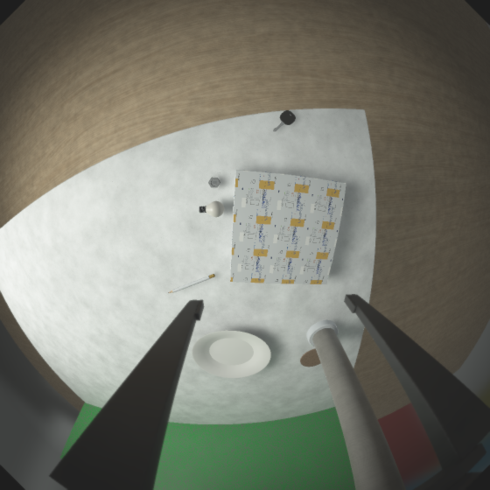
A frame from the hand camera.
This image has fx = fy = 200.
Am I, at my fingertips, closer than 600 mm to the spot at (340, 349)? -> yes
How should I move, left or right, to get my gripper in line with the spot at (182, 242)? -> left
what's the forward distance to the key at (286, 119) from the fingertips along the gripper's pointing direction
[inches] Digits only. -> 11.3
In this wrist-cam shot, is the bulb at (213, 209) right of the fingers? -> no
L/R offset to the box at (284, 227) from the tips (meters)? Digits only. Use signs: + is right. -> 0.054
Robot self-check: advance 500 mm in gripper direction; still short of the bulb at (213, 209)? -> no
